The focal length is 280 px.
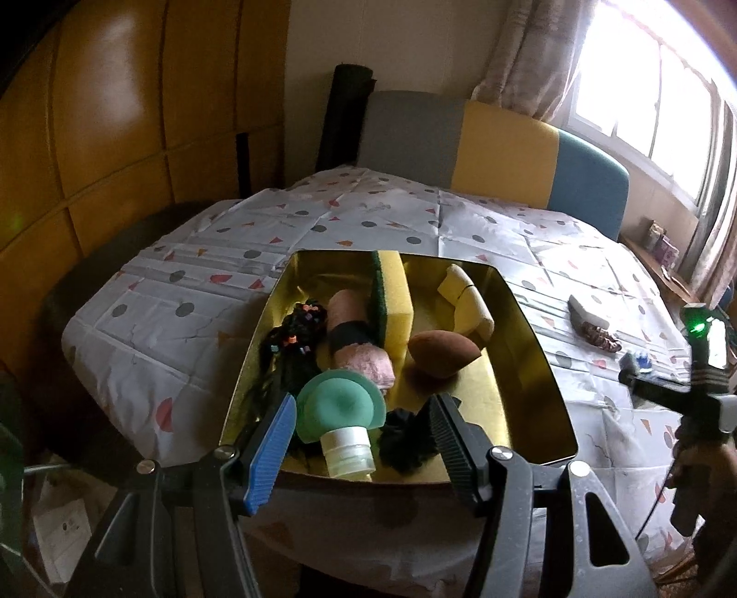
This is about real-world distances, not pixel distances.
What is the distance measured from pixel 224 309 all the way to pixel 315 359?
6.06 inches

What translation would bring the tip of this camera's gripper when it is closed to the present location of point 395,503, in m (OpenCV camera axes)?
(0.026, 0.108, 0.057)

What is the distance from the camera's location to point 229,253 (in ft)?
1.435

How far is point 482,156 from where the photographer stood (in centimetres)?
82.8

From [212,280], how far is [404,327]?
11.80 inches

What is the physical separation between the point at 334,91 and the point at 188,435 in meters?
1.298

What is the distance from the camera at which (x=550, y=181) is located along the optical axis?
778 mm

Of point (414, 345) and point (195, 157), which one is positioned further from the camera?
point (195, 157)

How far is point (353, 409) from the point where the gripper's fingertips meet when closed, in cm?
8.2

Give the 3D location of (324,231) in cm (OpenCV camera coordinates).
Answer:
(-7.1, -16.7, 50.8)

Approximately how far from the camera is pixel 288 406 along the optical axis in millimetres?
106

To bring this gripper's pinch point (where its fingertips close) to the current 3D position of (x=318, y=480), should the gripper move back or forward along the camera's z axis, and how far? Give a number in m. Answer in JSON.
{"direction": "forward", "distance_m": 0.030}

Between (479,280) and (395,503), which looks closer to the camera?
(395,503)

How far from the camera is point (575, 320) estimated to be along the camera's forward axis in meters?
0.380

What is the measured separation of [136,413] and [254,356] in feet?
0.518

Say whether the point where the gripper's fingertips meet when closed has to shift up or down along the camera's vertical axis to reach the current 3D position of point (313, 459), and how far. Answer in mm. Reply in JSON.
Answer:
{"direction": "down", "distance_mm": 78}

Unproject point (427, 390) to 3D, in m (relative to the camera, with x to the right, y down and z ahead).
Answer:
(0.064, 0.069, 0.271)

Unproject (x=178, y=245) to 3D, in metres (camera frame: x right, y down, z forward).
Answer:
(-0.361, -0.148, 0.459)

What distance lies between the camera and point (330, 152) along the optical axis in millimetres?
1048

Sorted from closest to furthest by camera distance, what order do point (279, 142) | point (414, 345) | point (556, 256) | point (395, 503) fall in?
point (395, 503)
point (414, 345)
point (556, 256)
point (279, 142)

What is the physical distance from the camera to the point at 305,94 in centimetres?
106.1

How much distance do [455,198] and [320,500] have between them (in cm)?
75.8

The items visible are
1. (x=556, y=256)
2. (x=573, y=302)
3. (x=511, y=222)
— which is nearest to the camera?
(x=573, y=302)

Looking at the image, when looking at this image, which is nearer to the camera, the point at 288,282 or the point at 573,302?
the point at 288,282

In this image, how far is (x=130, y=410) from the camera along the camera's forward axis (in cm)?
21.8

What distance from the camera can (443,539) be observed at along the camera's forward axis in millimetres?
165

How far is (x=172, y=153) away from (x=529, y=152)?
1.240m
